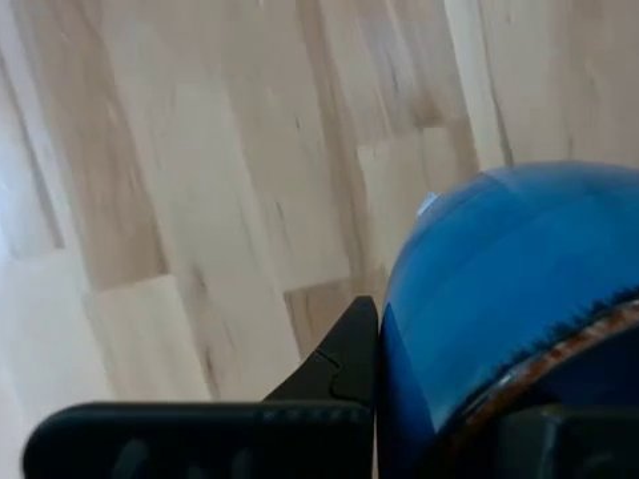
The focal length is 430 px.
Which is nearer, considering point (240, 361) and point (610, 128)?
point (610, 128)

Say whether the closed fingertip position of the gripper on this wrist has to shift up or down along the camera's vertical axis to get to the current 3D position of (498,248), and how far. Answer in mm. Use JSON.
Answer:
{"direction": "up", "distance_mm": 18}

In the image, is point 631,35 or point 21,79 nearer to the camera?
point 631,35

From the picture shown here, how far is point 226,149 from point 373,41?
7.1 centimetres

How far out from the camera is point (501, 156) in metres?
0.160

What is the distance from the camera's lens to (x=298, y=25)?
166 millimetres

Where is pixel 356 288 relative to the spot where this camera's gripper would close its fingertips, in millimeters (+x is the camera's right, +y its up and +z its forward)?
(-3, 0, 67)

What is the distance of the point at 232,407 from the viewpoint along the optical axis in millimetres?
38

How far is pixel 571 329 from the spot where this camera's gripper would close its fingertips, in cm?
5.6

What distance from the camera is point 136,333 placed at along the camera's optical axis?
7.61 inches

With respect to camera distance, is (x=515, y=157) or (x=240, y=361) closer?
(x=515, y=157)

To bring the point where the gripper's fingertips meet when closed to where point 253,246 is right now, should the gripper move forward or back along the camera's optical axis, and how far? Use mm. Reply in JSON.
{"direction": "forward", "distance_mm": 72}

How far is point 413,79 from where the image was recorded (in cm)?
16.2

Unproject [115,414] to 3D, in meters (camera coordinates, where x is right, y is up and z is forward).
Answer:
(-0.017, -0.014, 0.036)

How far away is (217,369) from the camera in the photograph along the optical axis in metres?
0.189

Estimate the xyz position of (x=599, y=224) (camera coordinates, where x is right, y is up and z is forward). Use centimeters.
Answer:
(4.6, 0.3, 6.8)

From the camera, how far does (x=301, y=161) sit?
17.2 cm

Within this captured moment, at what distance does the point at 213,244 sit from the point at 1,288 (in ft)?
0.331

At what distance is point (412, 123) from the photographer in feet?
0.537

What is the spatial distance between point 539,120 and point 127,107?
0.163m

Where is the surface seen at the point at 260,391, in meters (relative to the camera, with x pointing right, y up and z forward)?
(-0.025, -0.066, 0.188)

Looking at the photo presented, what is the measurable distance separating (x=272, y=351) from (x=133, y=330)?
0.062 meters

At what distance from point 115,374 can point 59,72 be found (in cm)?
13.0

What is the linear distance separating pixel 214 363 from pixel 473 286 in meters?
0.144

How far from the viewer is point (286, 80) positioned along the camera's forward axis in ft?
0.555
